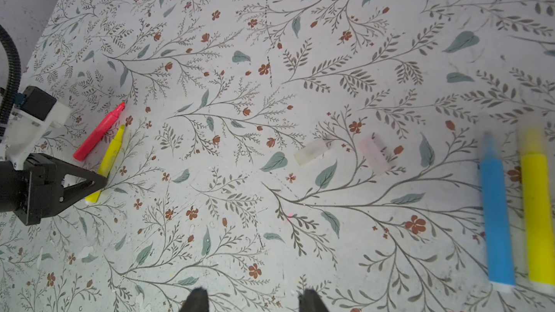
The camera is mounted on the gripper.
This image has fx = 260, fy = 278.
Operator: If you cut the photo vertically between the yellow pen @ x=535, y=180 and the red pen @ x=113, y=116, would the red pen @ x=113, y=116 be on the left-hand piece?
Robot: yes
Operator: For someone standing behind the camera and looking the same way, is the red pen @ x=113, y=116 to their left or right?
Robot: left
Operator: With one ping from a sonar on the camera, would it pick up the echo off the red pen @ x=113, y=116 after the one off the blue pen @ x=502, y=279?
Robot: yes
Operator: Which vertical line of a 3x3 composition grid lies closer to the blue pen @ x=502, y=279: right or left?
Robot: right
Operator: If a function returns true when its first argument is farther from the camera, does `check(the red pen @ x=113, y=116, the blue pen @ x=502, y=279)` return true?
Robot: yes
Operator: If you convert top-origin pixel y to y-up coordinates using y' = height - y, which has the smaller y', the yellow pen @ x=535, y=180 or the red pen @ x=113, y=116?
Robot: the yellow pen
